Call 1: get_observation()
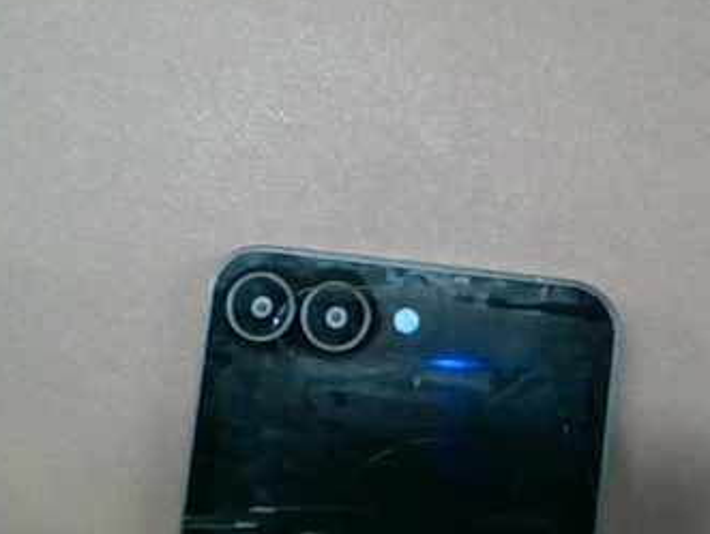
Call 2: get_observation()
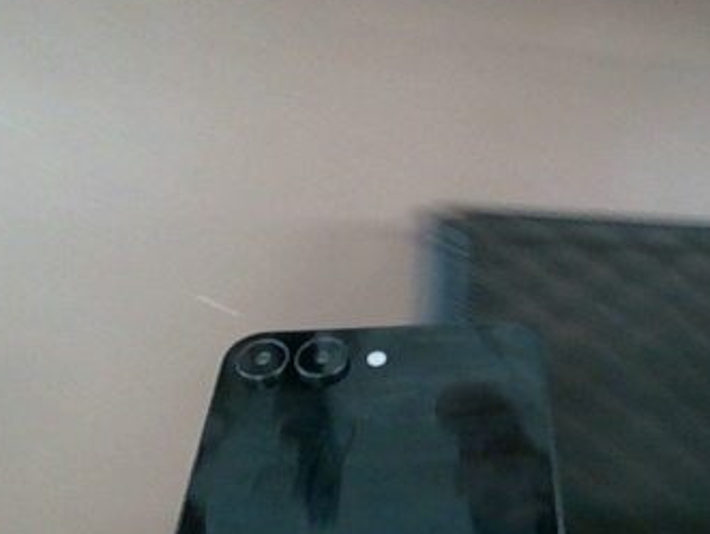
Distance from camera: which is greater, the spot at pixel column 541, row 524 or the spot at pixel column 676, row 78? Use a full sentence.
When the spot at pixel column 541, row 524 and the spot at pixel column 676, row 78 are compared by camera distance, the farther is the spot at pixel column 676, row 78.
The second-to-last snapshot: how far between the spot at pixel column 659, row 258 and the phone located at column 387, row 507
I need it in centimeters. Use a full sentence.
From the spot at pixel column 659, row 258 to the phone located at column 387, row 507 it is 6.8cm.
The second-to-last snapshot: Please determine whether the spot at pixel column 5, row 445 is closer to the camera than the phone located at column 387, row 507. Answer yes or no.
no
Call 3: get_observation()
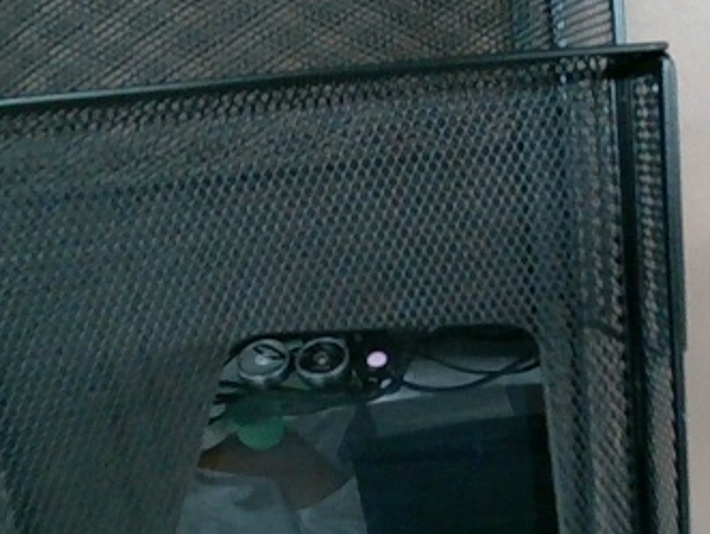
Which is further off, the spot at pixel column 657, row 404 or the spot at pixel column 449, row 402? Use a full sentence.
Of the pair the spot at pixel column 657, row 404 and the spot at pixel column 449, row 402, the one farther out is the spot at pixel column 657, row 404.
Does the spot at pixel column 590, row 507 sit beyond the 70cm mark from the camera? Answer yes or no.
no
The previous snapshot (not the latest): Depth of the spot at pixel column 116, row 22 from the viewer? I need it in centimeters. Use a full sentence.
Relative to the camera, the spot at pixel column 116, row 22 sits at a depth of 42.2cm.
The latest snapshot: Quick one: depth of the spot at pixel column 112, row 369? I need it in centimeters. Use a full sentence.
The spot at pixel column 112, row 369 lies at roughly 36.3cm from the camera.
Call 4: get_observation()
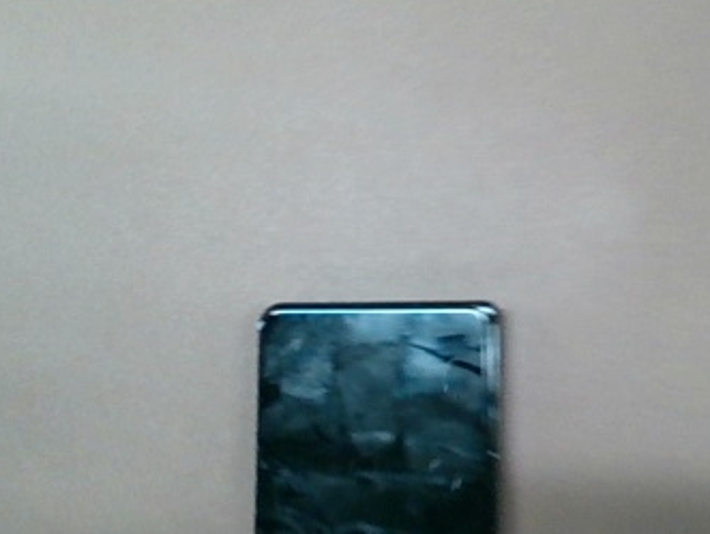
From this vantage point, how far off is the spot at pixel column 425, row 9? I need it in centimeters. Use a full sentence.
The distance between the lens and the spot at pixel column 425, row 9 is 26.1cm.
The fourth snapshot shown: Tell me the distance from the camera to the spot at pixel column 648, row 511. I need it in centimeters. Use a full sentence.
The picture puts the spot at pixel column 648, row 511 at a depth of 23.0cm.
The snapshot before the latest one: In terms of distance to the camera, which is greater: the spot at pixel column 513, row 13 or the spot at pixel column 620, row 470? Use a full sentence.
For the spot at pixel column 513, row 13 versus the spot at pixel column 620, row 470, the deeper object is the spot at pixel column 513, row 13.
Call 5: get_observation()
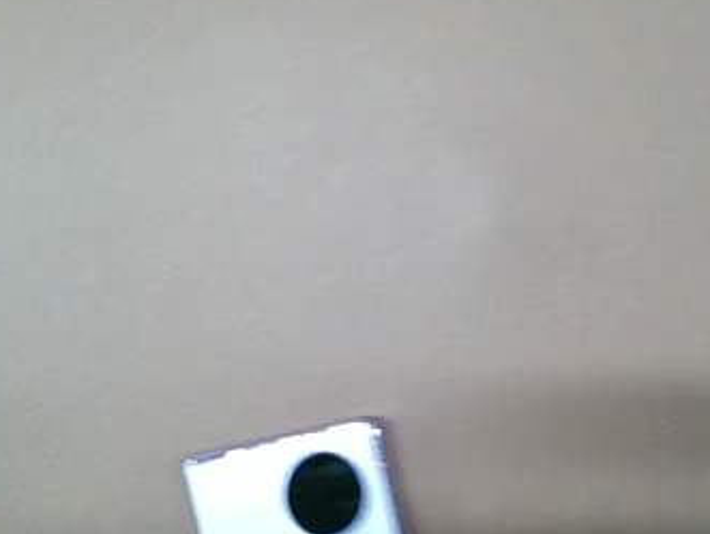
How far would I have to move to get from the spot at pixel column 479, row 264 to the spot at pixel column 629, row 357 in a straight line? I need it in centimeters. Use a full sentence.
A straight line from the spot at pixel column 479, row 264 to the spot at pixel column 629, row 357 would be 6.5cm long.
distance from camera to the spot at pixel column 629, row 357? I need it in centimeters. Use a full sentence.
The scene depth at the spot at pixel column 629, row 357 is 29.8cm.
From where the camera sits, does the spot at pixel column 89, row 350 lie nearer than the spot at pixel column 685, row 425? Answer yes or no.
no
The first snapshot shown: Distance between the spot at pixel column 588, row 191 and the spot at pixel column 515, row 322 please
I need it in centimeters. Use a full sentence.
The vector from the spot at pixel column 588, row 191 to the spot at pixel column 515, row 322 has a length of 3.1cm.
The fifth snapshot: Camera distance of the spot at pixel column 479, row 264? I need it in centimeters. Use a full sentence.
The z-distance from the camera to the spot at pixel column 479, row 264 is 31.1cm.
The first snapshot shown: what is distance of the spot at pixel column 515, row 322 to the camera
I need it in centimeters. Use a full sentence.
The camera sees the spot at pixel column 515, row 322 at a depth of 14.2cm.
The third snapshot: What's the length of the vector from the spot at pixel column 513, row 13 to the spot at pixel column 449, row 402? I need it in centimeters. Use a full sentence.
The real-world distance between the spot at pixel column 513, row 13 and the spot at pixel column 449, row 402 is approximately 21.3cm.
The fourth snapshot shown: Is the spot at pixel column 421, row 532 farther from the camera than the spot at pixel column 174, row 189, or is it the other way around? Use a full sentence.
When the spot at pixel column 421, row 532 and the spot at pixel column 174, row 189 are compared by camera distance, the farther is the spot at pixel column 174, row 189.
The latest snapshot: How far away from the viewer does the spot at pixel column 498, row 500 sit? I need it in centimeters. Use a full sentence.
The range from the camera to the spot at pixel column 498, row 500 is 30.7cm.
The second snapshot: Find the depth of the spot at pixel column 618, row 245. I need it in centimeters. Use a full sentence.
The camera's distance to the spot at pixel column 618, row 245 comes out to 44.8cm.
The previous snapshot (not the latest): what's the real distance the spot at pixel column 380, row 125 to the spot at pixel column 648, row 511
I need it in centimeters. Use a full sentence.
In the real scene, the spot at pixel column 380, row 125 and the spot at pixel column 648, row 511 are separated by 14.1cm, point to point.
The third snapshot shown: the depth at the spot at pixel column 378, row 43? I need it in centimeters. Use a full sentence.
The distance between the lens and the spot at pixel column 378, row 43 is 34.8cm.
